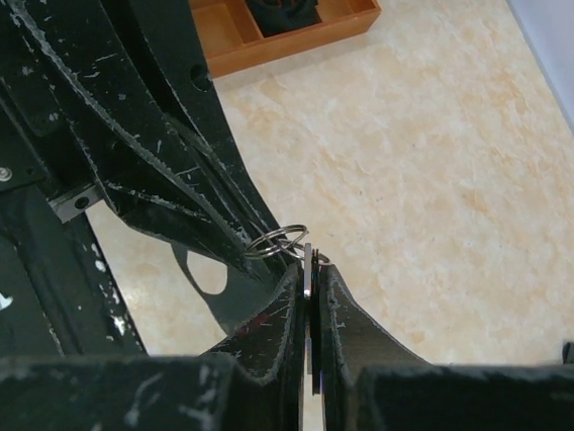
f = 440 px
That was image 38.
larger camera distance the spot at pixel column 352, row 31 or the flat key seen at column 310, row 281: the spot at pixel column 352, row 31
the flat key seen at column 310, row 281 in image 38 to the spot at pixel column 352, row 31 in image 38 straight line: 52.0 cm
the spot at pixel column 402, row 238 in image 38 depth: 54.5 cm
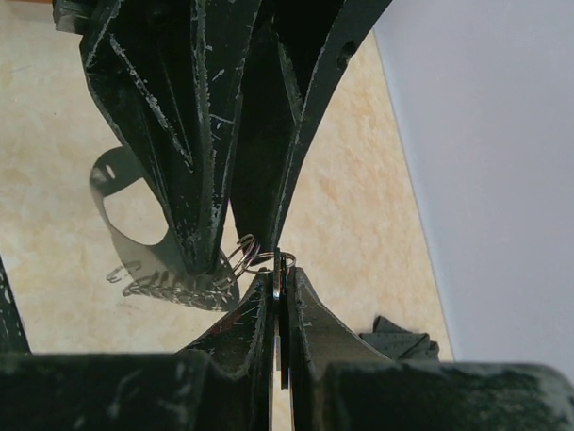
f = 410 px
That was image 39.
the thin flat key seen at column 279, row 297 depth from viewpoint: 11.1 cm
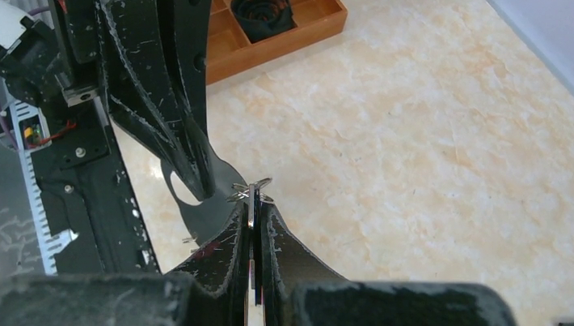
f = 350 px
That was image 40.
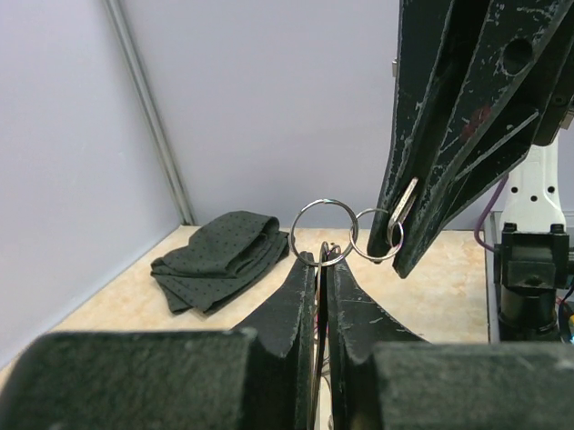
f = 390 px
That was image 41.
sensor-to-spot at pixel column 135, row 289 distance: 78.3 cm
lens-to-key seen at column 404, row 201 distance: 12.9 cm
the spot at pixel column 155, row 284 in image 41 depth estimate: 78.6 cm
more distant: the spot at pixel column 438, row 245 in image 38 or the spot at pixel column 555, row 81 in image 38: the spot at pixel column 555, row 81 in image 38
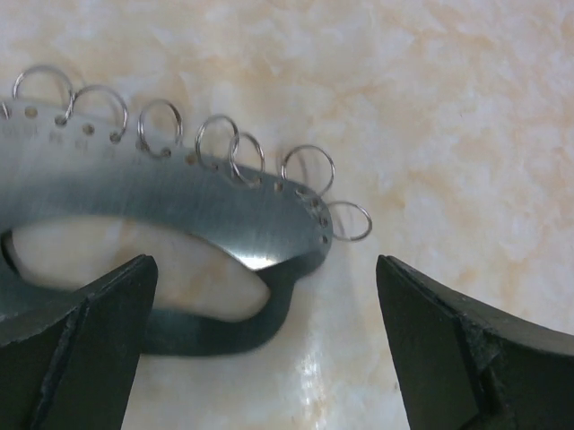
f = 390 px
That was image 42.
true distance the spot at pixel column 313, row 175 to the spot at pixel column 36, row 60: 12.2 cm
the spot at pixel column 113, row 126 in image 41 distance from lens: 87.4 cm
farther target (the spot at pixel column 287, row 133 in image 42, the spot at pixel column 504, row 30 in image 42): the spot at pixel column 504, row 30 in image 42
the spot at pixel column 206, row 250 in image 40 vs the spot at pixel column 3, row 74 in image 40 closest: the spot at pixel column 206, row 250 in image 40
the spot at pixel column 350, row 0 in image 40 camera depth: 64.3 cm
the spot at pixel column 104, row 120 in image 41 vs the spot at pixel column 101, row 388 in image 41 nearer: the spot at pixel column 101, row 388 in image 41
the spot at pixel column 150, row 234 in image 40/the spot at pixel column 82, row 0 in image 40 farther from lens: the spot at pixel column 150, row 234 in image 40
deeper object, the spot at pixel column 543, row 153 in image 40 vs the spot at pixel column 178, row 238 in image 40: the spot at pixel column 543, row 153 in image 40
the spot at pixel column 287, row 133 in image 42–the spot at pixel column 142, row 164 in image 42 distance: 6.5 cm
